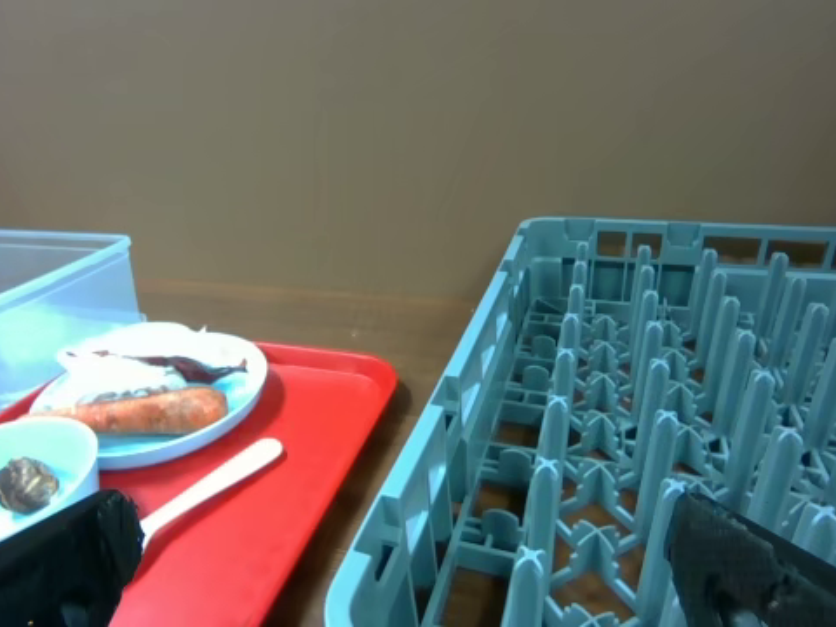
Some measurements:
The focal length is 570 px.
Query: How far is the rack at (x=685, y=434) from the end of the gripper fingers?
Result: 32.8 cm
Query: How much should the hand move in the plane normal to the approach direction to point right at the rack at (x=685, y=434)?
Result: 18.2 cm to the right, 15.1 cm down
